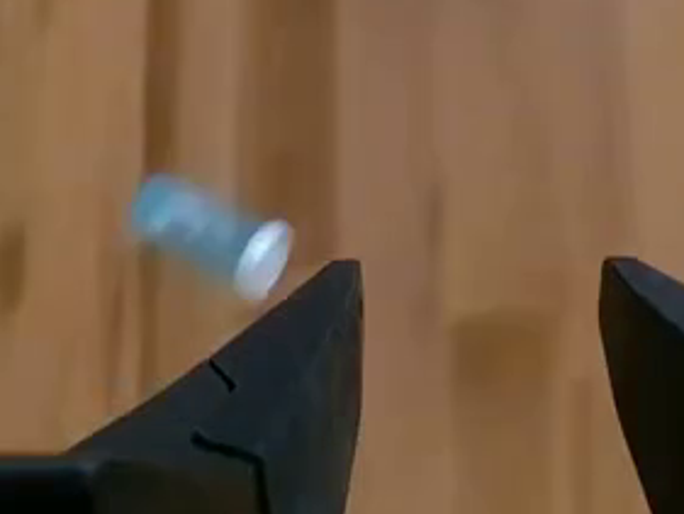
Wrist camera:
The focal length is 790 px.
<question>How wide should I open the fingers to get around the light blue bottle near 234,242 (cm)?</question>
<answer>2.7</answer>
<question>Compute the depth of the light blue bottle near 234,242 in camera coordinates. I need it in cm.</question>
<answer>31.8</answer>
